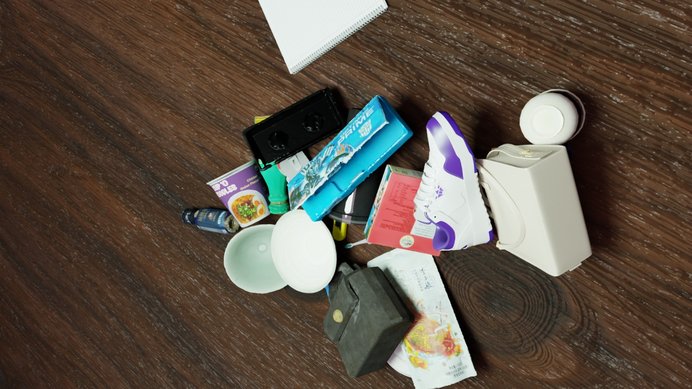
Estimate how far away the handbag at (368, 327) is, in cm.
98.7
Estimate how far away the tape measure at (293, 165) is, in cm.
102.6
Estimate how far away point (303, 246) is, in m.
1.028
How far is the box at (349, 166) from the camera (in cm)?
85.5
